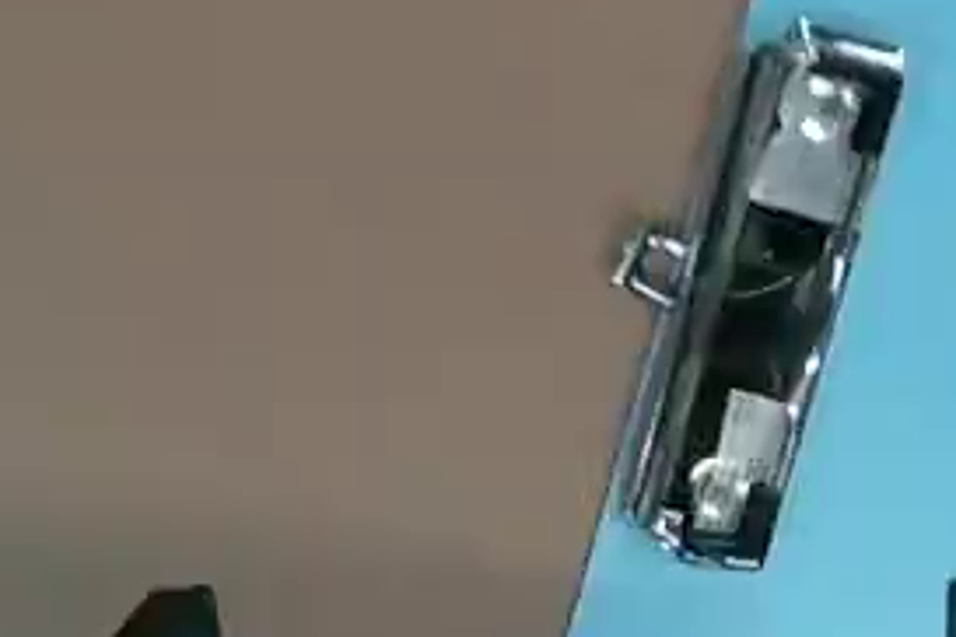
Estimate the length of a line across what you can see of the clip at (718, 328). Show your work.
Physical size ≈ 9.6 cm
Edges: (657, 541), (806, 24)
Apparent size = √((806 − 657)² + (541 − 24)²) = 538 px
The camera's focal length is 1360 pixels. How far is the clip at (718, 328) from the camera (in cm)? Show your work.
Depth = focal length × physical size / apparent size = 1360 × 9.6 / 538 = 24.3 cm
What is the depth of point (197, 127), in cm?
24.3
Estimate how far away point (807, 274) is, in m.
0.238
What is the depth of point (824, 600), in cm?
25.0
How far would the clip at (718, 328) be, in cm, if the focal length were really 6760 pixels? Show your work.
Depth = focal length × physical size / apparent size = 6760 × 9.6 / 538 = 120.6 cm
